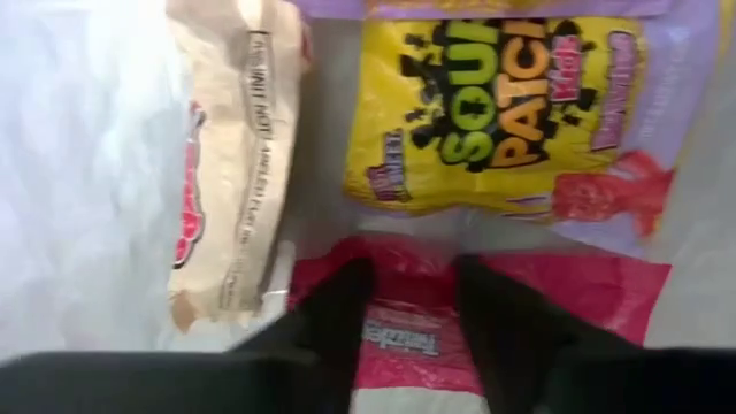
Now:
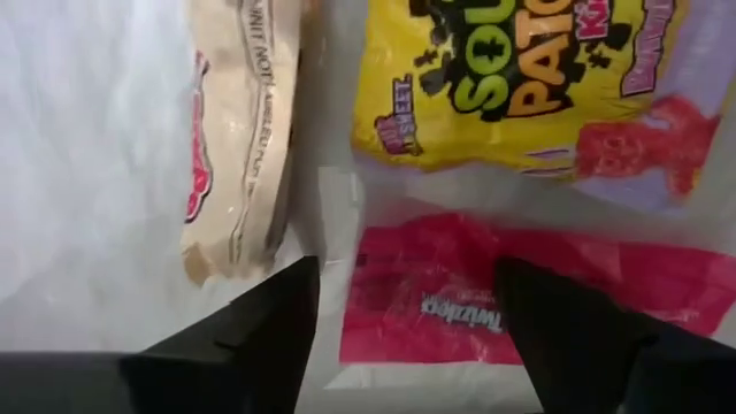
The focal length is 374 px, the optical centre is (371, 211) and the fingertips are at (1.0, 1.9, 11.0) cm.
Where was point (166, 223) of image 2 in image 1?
[150, 263]
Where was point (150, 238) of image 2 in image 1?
[132, 279]
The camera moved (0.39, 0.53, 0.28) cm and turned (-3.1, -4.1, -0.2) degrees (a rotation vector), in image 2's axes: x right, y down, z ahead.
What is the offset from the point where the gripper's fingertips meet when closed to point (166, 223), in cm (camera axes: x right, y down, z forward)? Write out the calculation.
Match in image 1: (150, 263)
Lens distortion: small
Corrected for the turn = (150, 263) rotated by (3.1, 4.1, 0.2) degrees = (186, 240)
Shift in x = 186 − 166 = 20 px
Pixels from centre = 186 − 371 = -185 px
Depth = (focal length × move right − pixels from centre × move ahead) ÷ shift = (374 × 0.39 − (-185) × 0.28) ÷ 20 = (145.86 − (-51.8)) ÷ 20 = 197.66 ÷ 20 = 9.9 cm
Right of the camera = (x − centre x) × depth ÷ focal length = (166 − 371) × 9.9 ÷ 374 = -5.4 cm
Down from the camera = (y − centre y) × depth ÷ focal length = (223 − 211) × 9.9 ÷ 374 = 0.3 cm
Offset = (right, down, depth) − fingertips = (-5.4, 0.3, 9.9) − (1.0, 1.9, 11.0) = (-6.4, -1.6, -1.1) cm
Is that point where the fingertips would close? no
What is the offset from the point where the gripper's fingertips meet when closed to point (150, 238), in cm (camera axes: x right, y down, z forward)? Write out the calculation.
Match in image 1: (132, 279)
Lens distortion: small
Corrected for the turn = (132, 279) rotated by (3.1, 4.1, 0.2) degrees = (170, 255)
Shift in x = 170 − 150 = 20 px
Pixels from centre = 170 − 371 = -201 px
Depth = (focal length × move right − pixels from centre × move ahead) ÷ shift = (374 × 0.39 − (-201) × 0.28) ÷ 20 = (145.86 − (-56.28)) ÷ 20 = 202.14 ÷ 20 = 10.1 cm
Right of the camera = (x − centre x) × depth ÷ focal length = (150 − 371) × 10.1 ÷ 374 = -6.0 cm
Down from the camera = (y − centre y) × depth ÷ focal length = (238 − 211) × 10.1 ÷ 374 = 0.7 cm
Offset = (right, down, depth) − fingertips = (-6.0, 0.7, 10.1) − (1.0, 1.9, 11.0) = (-7.0, -1.2, -0.9) cm
Is that point where the fingertips would close? no
